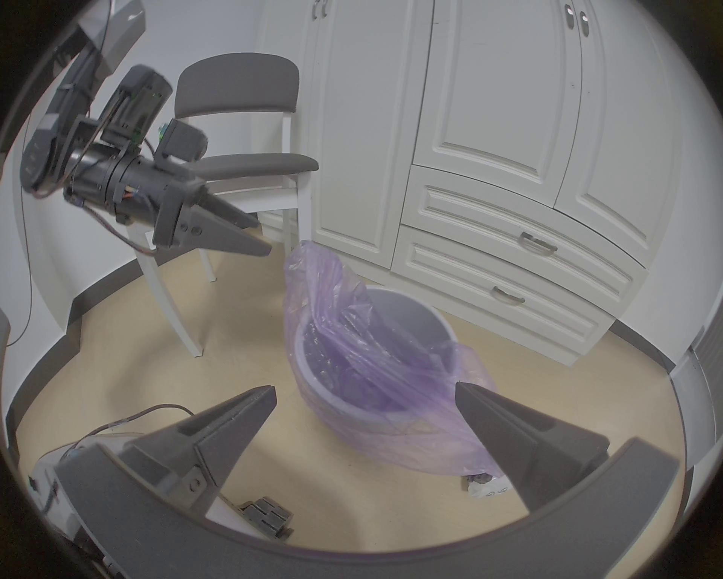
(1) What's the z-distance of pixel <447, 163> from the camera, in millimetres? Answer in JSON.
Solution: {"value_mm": 438}
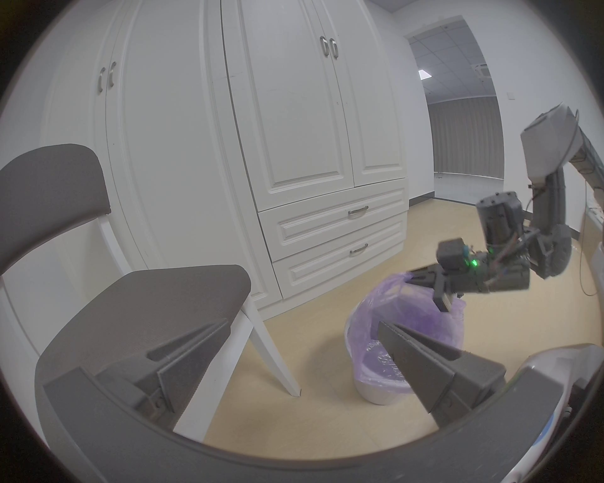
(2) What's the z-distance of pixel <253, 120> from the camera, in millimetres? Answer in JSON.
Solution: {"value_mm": 405}
